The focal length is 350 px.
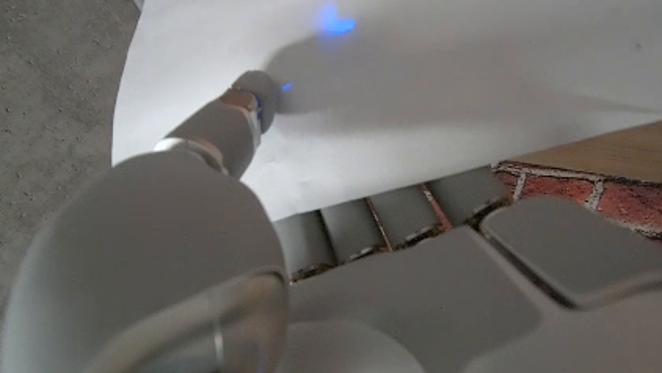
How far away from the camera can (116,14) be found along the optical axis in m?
0.83

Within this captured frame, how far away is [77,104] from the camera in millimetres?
796

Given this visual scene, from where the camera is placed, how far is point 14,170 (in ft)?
2.42

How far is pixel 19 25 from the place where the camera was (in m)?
0.71

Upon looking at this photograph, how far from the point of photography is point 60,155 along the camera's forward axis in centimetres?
78.9

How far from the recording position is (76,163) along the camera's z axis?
2.658ft

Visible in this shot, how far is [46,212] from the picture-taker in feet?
2.58
